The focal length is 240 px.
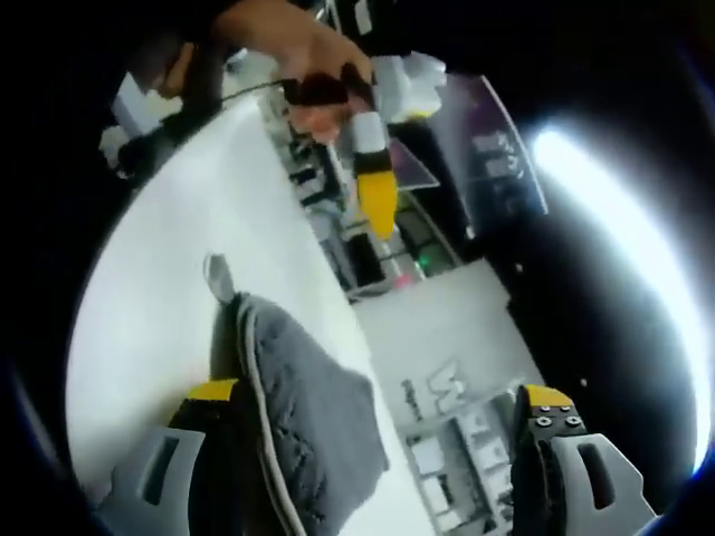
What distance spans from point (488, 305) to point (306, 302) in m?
3.412

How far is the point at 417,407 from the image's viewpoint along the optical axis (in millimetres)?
2626

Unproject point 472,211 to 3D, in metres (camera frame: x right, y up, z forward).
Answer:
(0.306, 0.203, 0.661)

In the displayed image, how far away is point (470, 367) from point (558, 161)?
8.649 ft

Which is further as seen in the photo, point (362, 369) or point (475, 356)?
point (475, 356)

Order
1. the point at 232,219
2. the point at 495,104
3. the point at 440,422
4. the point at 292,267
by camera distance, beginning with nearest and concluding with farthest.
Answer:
1. the point at 232,219
2. the point at 292,267
3. the point at 495,104
4. the point at 440,422

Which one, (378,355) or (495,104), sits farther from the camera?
(378,355)

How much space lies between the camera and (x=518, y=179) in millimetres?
635

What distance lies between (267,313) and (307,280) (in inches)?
10.31

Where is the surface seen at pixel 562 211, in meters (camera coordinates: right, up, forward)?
(2.123, 0.741, 1.934)

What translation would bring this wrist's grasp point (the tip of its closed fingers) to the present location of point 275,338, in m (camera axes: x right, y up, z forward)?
(-0.078, 0.013, 0.023)

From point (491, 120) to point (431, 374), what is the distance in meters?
2.888

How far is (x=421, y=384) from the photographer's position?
9.113 feet

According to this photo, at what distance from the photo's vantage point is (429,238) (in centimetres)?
451.0

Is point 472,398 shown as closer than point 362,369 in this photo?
No

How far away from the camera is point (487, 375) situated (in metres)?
2.729

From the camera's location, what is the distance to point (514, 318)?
3.059 m

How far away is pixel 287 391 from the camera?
0.432 feet

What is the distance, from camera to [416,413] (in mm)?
2587

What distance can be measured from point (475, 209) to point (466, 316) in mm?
2829

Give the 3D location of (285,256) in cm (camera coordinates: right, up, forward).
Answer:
(-12.5, 3.1, 32.6)

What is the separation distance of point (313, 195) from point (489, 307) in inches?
126.23

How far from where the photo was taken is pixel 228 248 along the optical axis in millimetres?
167

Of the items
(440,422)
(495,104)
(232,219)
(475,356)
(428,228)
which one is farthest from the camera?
(428,228)

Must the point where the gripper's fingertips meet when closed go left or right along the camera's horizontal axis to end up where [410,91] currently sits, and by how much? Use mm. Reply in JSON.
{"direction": "right", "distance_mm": 25}

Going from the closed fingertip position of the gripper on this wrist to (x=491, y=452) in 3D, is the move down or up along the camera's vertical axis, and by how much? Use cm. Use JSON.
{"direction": "down", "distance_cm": 167.2}

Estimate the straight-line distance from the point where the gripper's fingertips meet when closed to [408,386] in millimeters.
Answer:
3000
